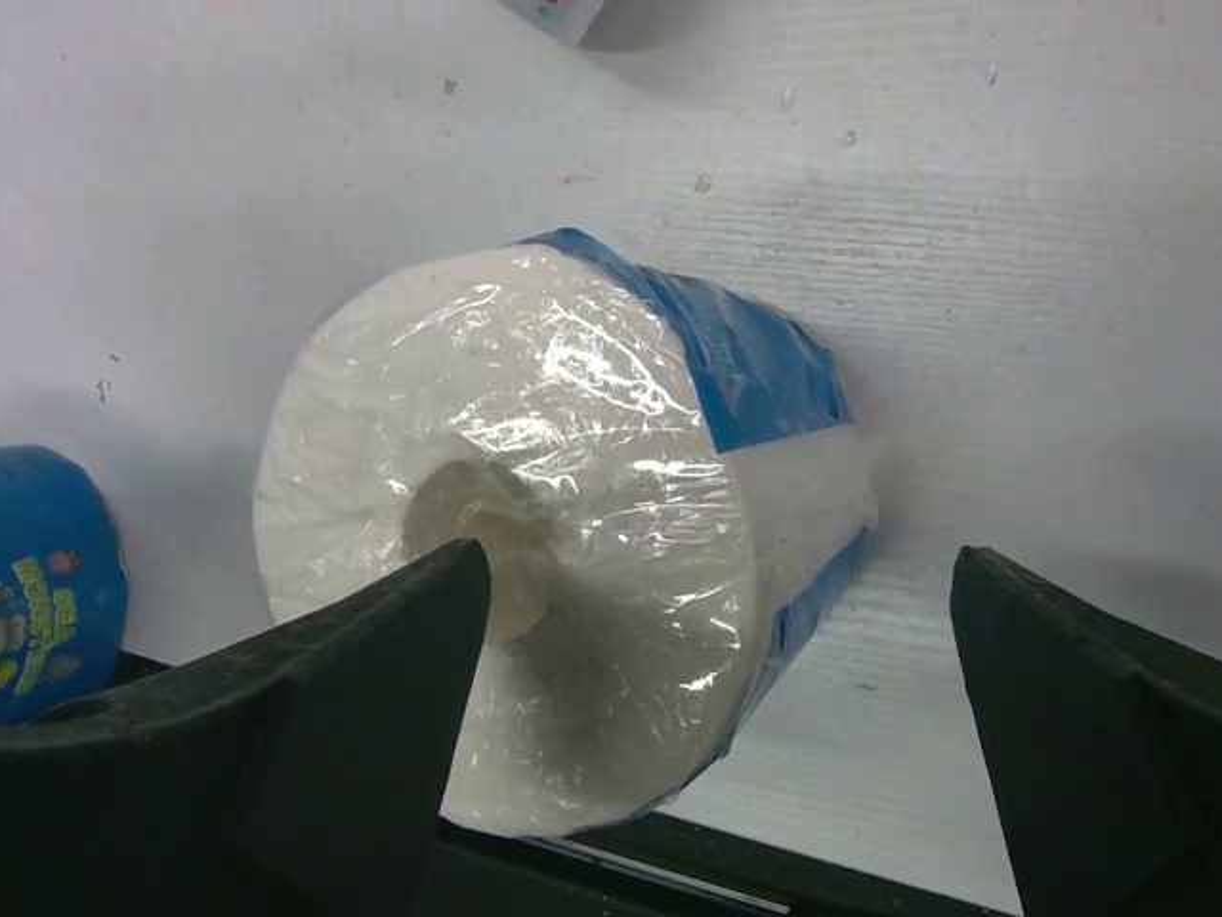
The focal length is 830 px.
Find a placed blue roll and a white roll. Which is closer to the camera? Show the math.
Placed blue roll: pixel (29, 581), depth: about 30.6 cm
White roll: pixel (552, 402), depth: about 14.0 cm
Comparison: 14.0 < 30.6
Closer: white roll
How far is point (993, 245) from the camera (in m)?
0.212
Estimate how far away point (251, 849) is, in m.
0.075
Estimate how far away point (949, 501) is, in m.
0.222
